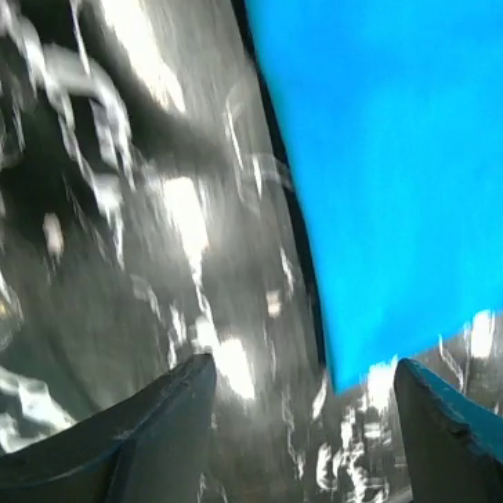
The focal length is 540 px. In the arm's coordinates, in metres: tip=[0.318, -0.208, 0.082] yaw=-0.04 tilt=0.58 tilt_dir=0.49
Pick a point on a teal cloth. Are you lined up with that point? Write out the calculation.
Teal cloth: pixel (485, 119)
Spot straight below the gripper: (212, 257)
Offset right in the image ≈ 0.117 m
Offset up in the image ≈ 0.040 m
Image right, in the arm's axes = (cos(yaw), sin(yaw)) = (cos(-0.04), sin(-0.04)) = (0.999, -0.040)
Image up, in the arm's axes = (-sin(yaw), cos(yaw)) = (0.040, 0.999)
Move = offset right * image right + offset up * image up = 0.117 * (0.999, -0.040) + 0.040 * (0.040, 0.999) = (0.118, 0.035) m
Target = tip + move = (0.318, -0.208) + (0.118, 0.035) = (0.436, -0.173) m
Length of the move = sqrt(0.118^2 + 0.035^2) = 0.123 m
Lined up (within 0.02 m)? 0.123 >= 0.02, so no
